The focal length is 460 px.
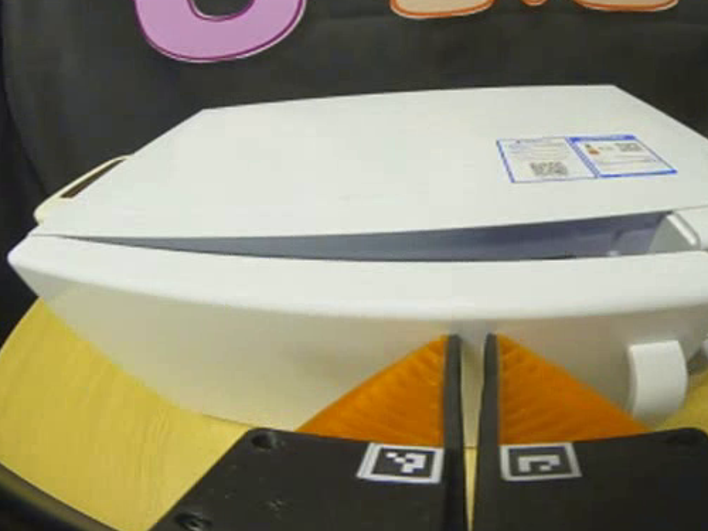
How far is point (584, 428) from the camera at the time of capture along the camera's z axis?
0.304 ft

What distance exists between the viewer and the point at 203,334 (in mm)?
191

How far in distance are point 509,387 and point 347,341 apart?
68 mm

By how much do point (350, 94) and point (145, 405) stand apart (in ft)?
1.561

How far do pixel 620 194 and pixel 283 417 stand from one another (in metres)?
0.237

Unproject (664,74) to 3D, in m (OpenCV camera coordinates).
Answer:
(0.386, -0.266, 0.421)

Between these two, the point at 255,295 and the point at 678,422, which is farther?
the point at 678,422

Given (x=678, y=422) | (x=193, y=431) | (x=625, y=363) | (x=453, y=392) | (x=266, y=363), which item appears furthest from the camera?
(x=193, y=431)

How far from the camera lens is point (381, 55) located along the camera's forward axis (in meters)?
0.485

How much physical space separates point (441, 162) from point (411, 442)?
16.6cm

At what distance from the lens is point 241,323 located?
17.3 centimetres

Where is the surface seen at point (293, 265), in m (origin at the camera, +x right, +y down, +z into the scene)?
(-0.023, 0.001, 0.172)

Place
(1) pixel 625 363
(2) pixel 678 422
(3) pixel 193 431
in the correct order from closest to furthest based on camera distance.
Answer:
1. (1) pixel 625 363
2. (2) pixel 678 422
3. (3) pixel 193 431

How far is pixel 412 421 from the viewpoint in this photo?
10.5 cm

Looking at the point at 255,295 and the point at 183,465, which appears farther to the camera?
the point at 183,465

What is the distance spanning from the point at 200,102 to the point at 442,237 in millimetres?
528

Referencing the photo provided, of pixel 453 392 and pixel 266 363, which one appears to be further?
pixel 266 363

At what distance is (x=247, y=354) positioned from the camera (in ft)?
0.645

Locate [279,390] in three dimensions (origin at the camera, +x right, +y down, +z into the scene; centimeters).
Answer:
(-4.1, 7.3, 22.6)

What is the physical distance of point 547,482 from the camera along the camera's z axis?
0.071 m

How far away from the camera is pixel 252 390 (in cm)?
23.6

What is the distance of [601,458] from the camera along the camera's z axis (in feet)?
0.240

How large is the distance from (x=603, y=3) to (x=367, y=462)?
0.560 metres
